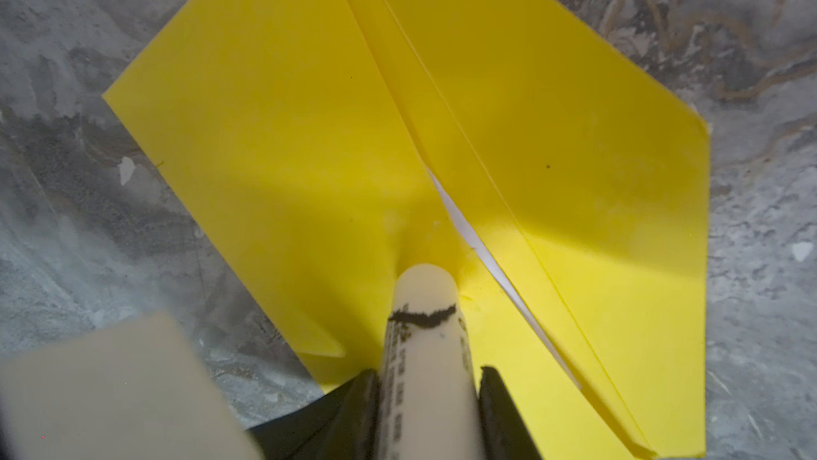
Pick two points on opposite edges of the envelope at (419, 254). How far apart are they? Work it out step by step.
True span ≈ 16.4 cm
Edge pixels: (317, 381), (597, 35)
Apparent span = √((597 − 317)² + (381 − 35)²) = 445 px
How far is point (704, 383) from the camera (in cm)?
12.9
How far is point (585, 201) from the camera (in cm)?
11.7
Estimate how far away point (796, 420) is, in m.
0.126
